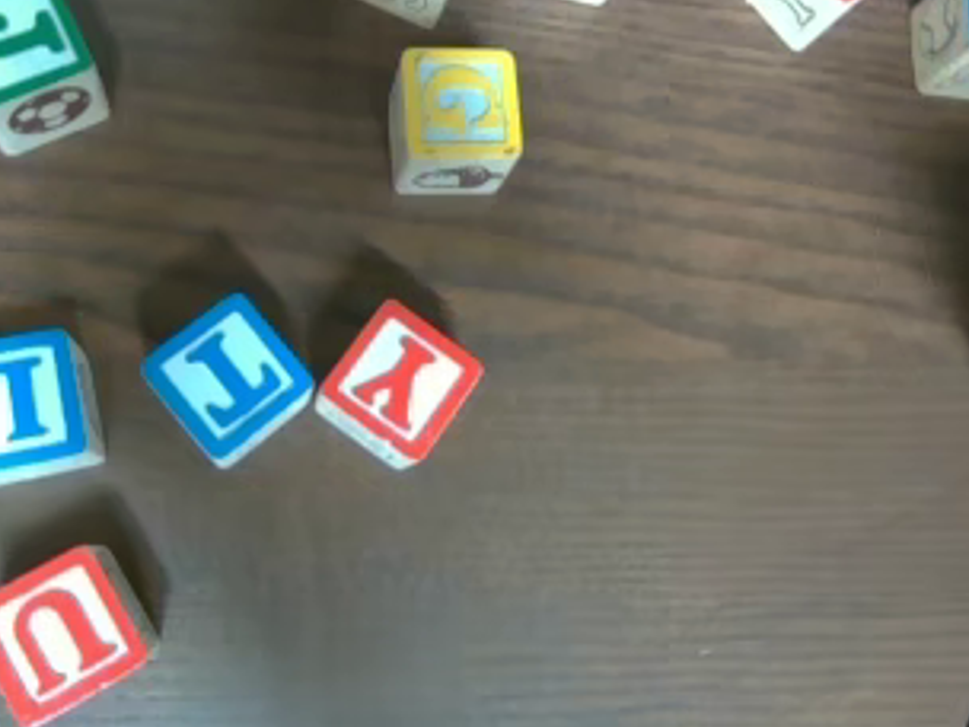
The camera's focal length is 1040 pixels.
> Because of the blue block at (227, 377), which side of the frame is the risky lane, right or left?
Left.
> Explaining to a person looking back at the camera: is the yellow block at (460, 94) on their left or right relative to the blue block at (227, 377)?
Left.
